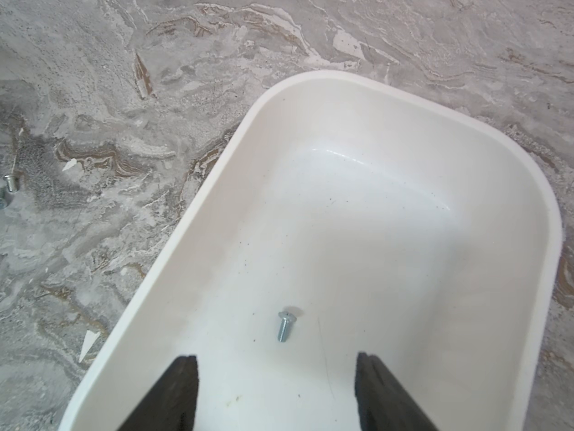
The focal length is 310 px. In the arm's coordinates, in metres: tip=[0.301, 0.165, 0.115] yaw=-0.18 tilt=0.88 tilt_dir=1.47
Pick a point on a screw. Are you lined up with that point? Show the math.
Screw: at (288, 319)
Where the gripper would land if lowered vertically: (295, 355)
Error right in the picture ≈ -0.004 m
Error up in the picture ≈ 0.020 m
Picture right, in the arm's axes = (cos(yaw), sin(yaw)) = (cos(-0.18), sin(-0.18)) = (0.984, -0.179)
Picture up, in the arm's axes = (-sin(yaw), cos(yaw)) = (0.179, 0.984)
Move = error right * picture right + error up * picture up = -0.004 * (0.984, -0.179) + 0.020 * (0.179, 0.984) = (0.000, 0.020) m
New position = tip + move = (0.301, 0.165) + (0.000, 0.020) = (0.301, 0.185) m
Length of the move = sqrt(0.000^2 + 0.020^2) = 0.02000 m
Lined up (within 0.02 m)? 0.02000 >= 0.02, so no
